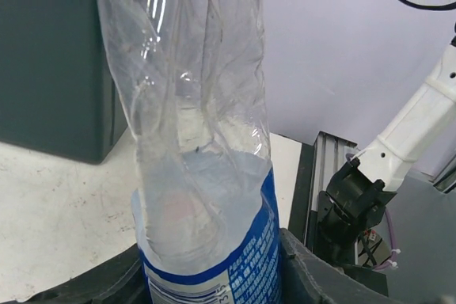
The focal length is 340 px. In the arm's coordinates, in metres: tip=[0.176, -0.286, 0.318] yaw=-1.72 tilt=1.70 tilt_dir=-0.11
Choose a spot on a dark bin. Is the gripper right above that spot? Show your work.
Dark bin: pixel (20, 47)
Spot straight below the gripper: (224, 233)
Error right in the picture ~ -0.255 m
Error up in the picture ~ 0.338 m
Picture right, in the arm's axes = (cos(yaw), sin(yaw)) = (cos(-1.72), sin(-1.72)) = (-0.149, -0.989)
Picture up, in the arm's axes = (-sin(yaw), cos(yaw)) = (0.989, -0.149)
Move = error right * picture right + error up * picture up = -0.255 * (-0.149, -0.989) + 0.338 * (0.989, -0.149) = (0.372, 0.202) m
Goal = tip + move = (0.176, -0.286) + (0.372, 0.202) = (0.548, -0.084) m
Length of the move = sqrt(0.372**2 + 0.202**2) = 0.423 m
Lined up (within 0.02 m)? 0.423 >= 0.02, so no
